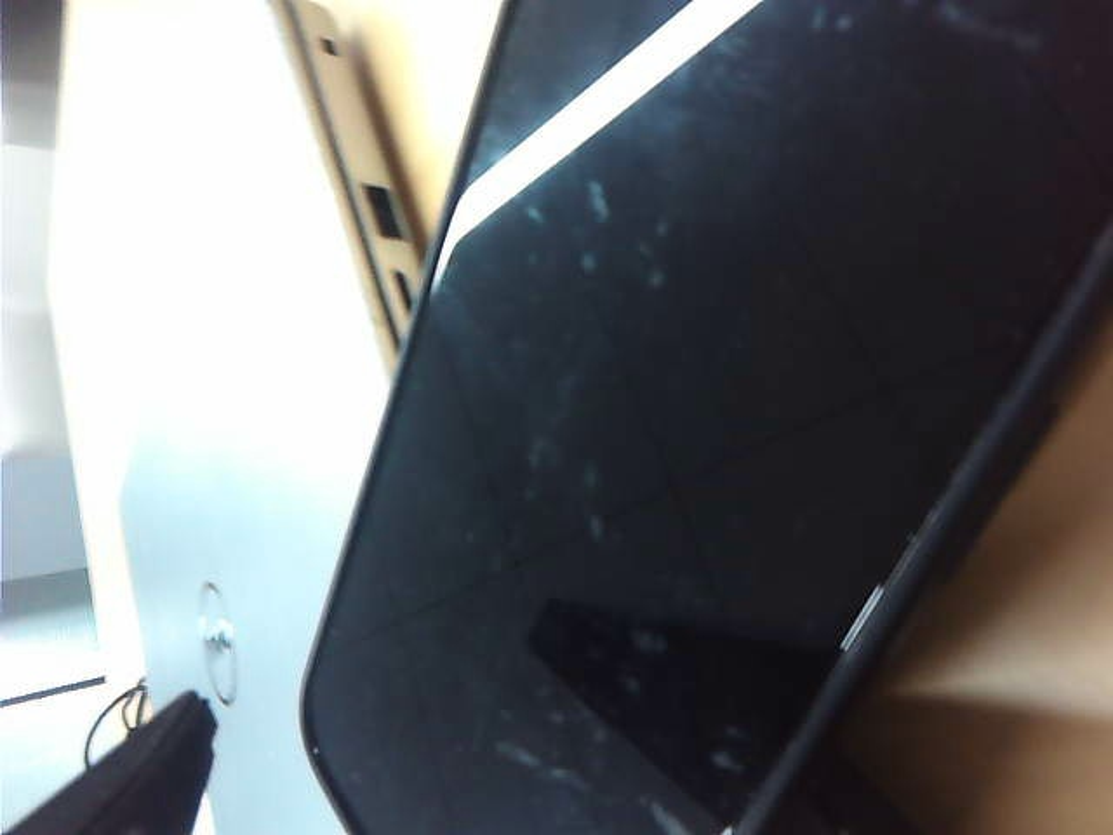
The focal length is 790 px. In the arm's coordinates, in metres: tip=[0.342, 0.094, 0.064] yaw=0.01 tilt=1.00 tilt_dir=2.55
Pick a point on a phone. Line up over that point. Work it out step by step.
Phone: pixel (759, 303)
Spot straight below the gripper: (546, 707)
Gap right in the picture ≈ 0.028 m
Gap up in the picture ≈ 0.050 m
Picture right, in the arm's axes = (cos(yaw), sin(yaw)) = (cos(0.01), sin(0.01)) = (1.000, 0.010)
Picture up, in the arm's axes = (-sin(yaw), cos(yaw)) = (-0.010, 1.000)
Move = gap right × picture right + gap up × picture up = 0.028 × (1.000, 0.010) + 0.050 × (-0.010, 1.000) = (0.028, 0.050) m
New position = tip + move = (0.342, 0.094) + (0.028, 0.050) = (0.370, 0.144) m
Distance to move = √(0.028² + 0.050²) = 0.057 m
Lined up to begin with (within 0.02 m)? 0.057 ≥ 0.02, so no
